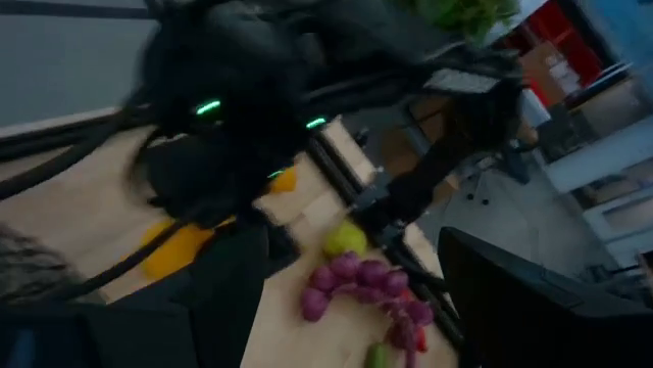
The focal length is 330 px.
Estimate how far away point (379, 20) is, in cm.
20.0
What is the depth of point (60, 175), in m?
0.38
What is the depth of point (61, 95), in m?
1.24
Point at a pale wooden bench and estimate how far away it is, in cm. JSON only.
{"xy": [103, 219], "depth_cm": 39.0}
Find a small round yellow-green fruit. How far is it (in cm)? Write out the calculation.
Position in the image: (346, 240)
Endpoints: (322, 240), (365, 236)
Span in pixels = √((365 - 322)² + (240 - 236)²) = 43 px
Actual span ≈ 7.8 cm
Depth = focal length · actual span / span in pixels = 330 · 7.8 / 43 = 59.9 cm
